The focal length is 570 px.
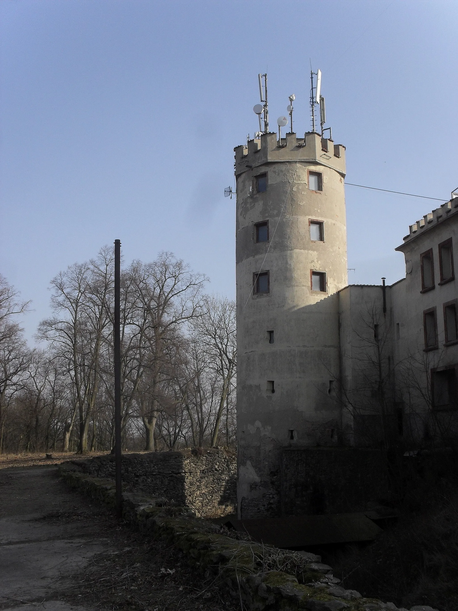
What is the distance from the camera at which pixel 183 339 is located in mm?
40125

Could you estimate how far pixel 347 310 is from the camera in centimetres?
2734

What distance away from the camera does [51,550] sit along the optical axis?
32.6 feet

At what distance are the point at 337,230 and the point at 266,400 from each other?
9.48 metres

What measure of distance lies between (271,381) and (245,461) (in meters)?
4.10

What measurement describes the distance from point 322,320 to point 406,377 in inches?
190

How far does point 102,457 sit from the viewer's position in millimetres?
29188

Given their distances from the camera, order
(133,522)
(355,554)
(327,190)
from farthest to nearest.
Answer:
(327,190) > (355,554) > (133,522)

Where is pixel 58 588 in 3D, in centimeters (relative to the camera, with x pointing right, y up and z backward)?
(-225, -373, -748)

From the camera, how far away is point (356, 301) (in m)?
27.3

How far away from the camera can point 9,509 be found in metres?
15.2

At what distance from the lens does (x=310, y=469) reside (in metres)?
25.4

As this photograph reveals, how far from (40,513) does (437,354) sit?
16.4m

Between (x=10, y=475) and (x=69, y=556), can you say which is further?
(x=10, y=475)

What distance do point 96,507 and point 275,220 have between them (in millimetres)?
17900

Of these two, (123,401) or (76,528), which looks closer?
(76,528)

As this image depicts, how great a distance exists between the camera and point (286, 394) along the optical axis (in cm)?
2688

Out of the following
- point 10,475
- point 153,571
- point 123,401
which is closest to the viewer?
point 153,571

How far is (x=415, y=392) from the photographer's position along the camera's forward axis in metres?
24.9

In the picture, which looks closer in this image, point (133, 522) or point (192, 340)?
point (133, 522)

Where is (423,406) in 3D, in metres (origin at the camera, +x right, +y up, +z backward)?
(8.35, -4.35, -24.44)

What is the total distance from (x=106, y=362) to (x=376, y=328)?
62.3ft

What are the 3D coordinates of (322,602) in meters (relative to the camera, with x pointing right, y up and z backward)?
(0.90, -2.86, -5.46)
